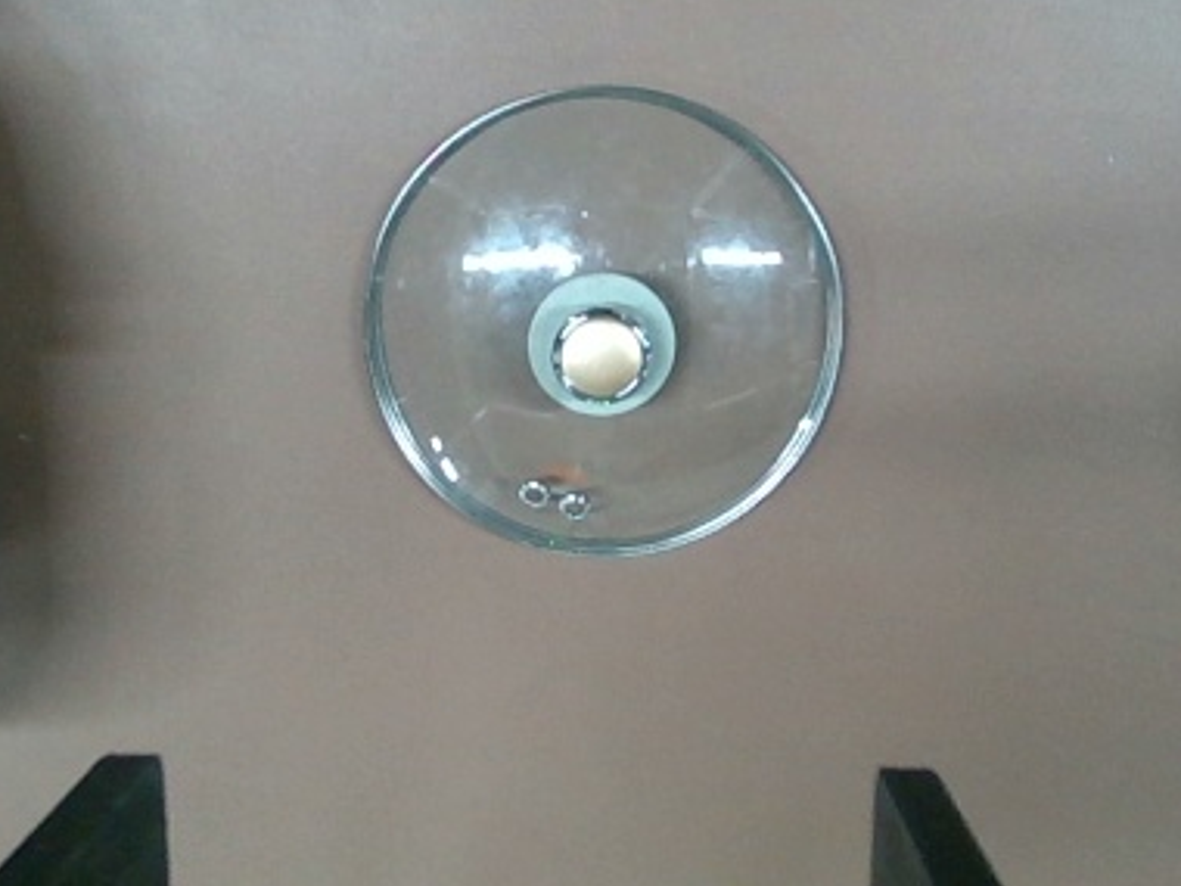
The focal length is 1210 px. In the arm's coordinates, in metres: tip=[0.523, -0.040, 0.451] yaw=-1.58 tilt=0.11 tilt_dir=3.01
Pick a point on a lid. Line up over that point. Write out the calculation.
Lid: at (604, 293)
Going straight down, the gripper lands at: (585, 347)
Error right in the picture ~ 0.010 m
Error up in the picture ~ 0.022 m
Picture right, in the arm's axes = (cos(yaw), sin(yaw)) = (cos(-1.58), sin(-1.58)) = (-0.009, -1.000)
Picture up, in the arm's axes = (-sin(yaw), cos(yaw)) = (1.000, -0.009)
Move = error right * picture right + error up * picture up = 0.010 * (-0.009, -1.000) + 0.022 * (1.000, -0.009) = (0.022, -0.010) m
New position = tip + move = (0.523, -0.040) + (0.022, -0.010) = (0.545, -0.050) m
Length of the move = sqrt(0.022**2 + (-0.010)**2) = 0.024 m
Lined up already (within 0.02 m)? 0.024 >= 0.02, so no
